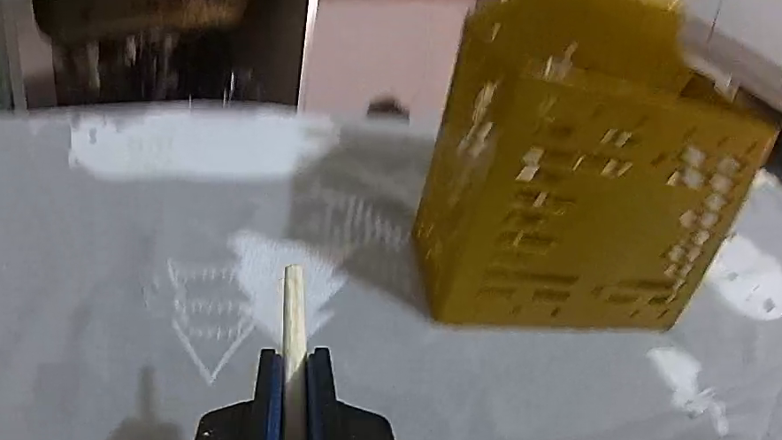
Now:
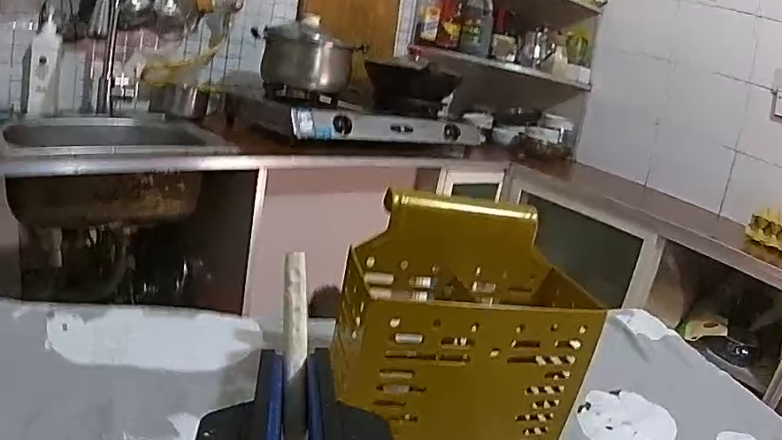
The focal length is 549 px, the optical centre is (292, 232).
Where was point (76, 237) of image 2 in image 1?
[114, 55]
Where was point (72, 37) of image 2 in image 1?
out of view
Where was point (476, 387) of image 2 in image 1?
[628, 207]
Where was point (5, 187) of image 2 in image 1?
[32, 6]
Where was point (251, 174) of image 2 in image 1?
out of view
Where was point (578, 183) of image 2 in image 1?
hidden
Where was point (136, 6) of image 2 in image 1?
out of view
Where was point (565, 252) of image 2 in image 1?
hidden
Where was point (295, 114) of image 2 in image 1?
out of view
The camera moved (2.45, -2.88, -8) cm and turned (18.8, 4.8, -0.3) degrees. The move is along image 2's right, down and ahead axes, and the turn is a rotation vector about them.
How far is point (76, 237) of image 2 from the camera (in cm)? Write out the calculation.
Same point in image 1: (114, 55)
Lens distortion: too large to triangulate
Depth ~ 143.1 cm
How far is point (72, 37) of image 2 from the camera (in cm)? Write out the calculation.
Same point in image 1: out of view, so can't triangulate
Depth ~ 131.0 cm
